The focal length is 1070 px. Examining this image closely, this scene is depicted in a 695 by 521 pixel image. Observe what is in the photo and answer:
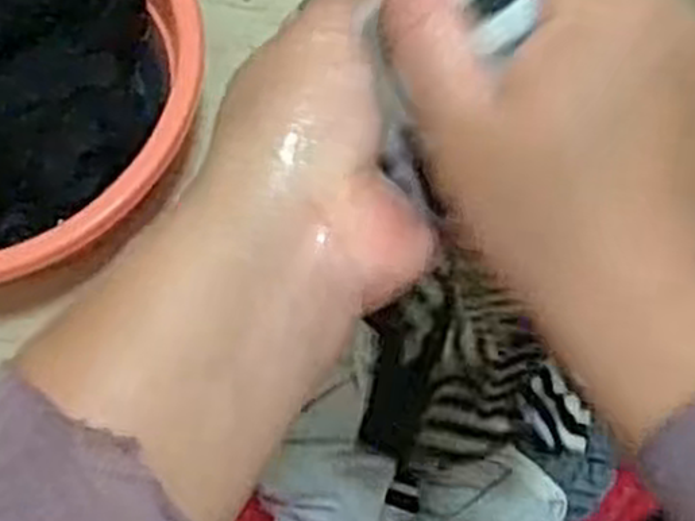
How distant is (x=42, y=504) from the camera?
10.20 inches

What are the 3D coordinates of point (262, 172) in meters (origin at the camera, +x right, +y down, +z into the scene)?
(-0.023, -0.024, 0.287)

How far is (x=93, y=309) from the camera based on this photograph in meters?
0.28

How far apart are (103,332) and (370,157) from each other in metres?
0.09

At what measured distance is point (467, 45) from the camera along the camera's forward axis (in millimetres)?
278

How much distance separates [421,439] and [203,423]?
0.31 m

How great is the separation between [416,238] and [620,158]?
0.07 m

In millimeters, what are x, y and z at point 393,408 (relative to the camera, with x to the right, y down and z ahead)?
(24, 75, 576)

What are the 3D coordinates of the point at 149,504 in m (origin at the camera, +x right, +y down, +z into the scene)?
(-0.048, 0.058, 0.271)

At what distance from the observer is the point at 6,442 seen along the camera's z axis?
26.4 cm

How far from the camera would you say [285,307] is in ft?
0.94

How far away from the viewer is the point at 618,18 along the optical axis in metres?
0.26

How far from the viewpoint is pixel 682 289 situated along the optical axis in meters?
0.28

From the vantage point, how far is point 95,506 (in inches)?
10.33

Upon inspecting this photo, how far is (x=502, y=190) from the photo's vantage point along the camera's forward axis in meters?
0.28
